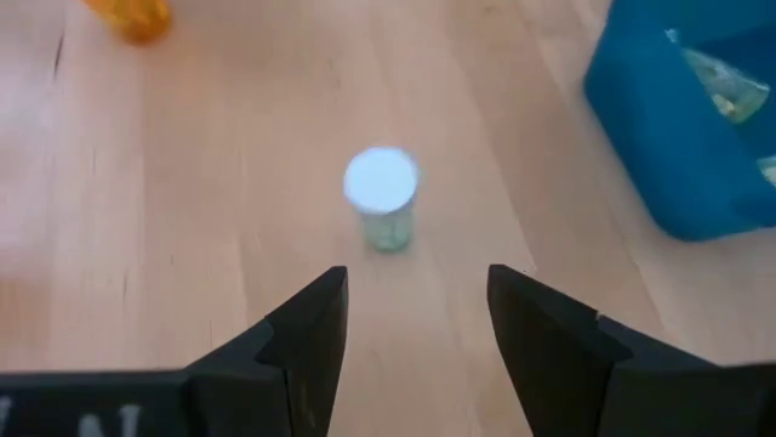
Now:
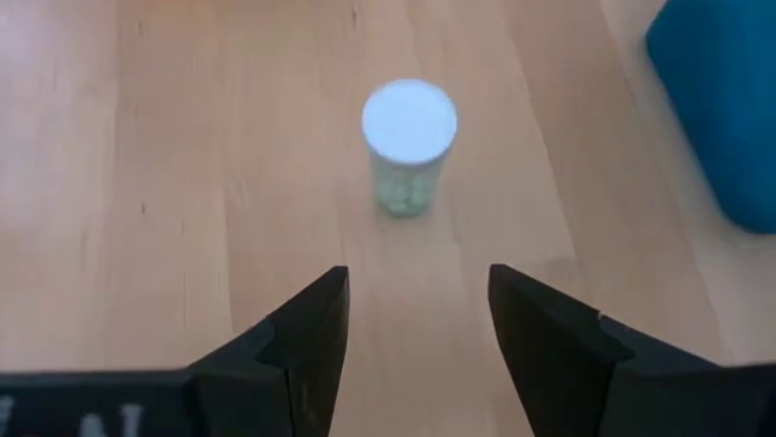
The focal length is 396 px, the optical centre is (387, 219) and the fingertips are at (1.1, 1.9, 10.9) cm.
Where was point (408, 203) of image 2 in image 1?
[392, 240]
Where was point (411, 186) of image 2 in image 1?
[394, 226]
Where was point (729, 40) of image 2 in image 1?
[641, 87]
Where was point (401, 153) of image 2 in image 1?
[378, 204]
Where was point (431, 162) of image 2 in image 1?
[400, 209]
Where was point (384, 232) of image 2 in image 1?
[376, 266]
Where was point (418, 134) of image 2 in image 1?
[390, 189]
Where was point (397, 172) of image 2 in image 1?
[377, 219]
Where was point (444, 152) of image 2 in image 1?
[410, 201]
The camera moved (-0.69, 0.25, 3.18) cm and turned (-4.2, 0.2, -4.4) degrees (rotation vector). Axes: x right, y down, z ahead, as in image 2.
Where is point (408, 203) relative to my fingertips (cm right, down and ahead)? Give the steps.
Same point in image 1: (392, 240)
Lens distortion: small
With the camera's turn undone = (392, 240) rotated by (4.2, -0.2, 4.4) degrees = (390, 211)
Parallax in x = 390 - 408 = -18 px
Pixels from centre = 390 - 387 = 3 px
Depth = (focal length * move right - pixels from centre * move ahead) / parallax = (396 * (-0.69) - 3 * 3.18) / (-18) = (-273.24 - 9.54) / (-18) = -282.78 / (-18) = 15.7 cm
Right of the camera = (x - centre x) * depth / focal length = (408 - 387) * 15.7 / 396 = 0.8 cm
Down from the camera = (y - centre y) * depth / focal length = (203 - 219) * 15.7 / 396 = -0.6 cm
From the fingertips = (right, down, depth) - fingertips = (0.8, -0.6, 15.7) - (1.1, 1.9, 10.9) = (-0.3, -2.5, 4.8) cm
Would the fingertips close on that exact spot? no
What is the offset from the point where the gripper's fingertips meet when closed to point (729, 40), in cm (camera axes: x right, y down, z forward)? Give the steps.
Same point in image 1: (641, 87)
Lens distortion: small
With the camera's turn undone = (641, 87) rotated by (4.2, -0.2, 4.4) degrees = (656, 75)
Parallax in x = 656 - 729 = -73 px
Pixels from centre = 656 - 387 = 269 px
Depth = (focal length * move right - pixels from centre * move ahead) / parallax = (396 * (-0.69) - 269 * 3.18) / (-73) = (-273.24 - 855.42) / (-73) = -1128.66 / (-73) = 15.5 cm
Right of the camera ≈ 13.6 cm
Down from the camera ≈ -7.1 cm
From the fingertips = (right, down, depth) - fingertips = (13.6, -7.1, 15.5) - (1.1, 1.9, 10.9) = (12.5, -9.0, 4.6) cm
Would the fingertips close on that exact spot? no
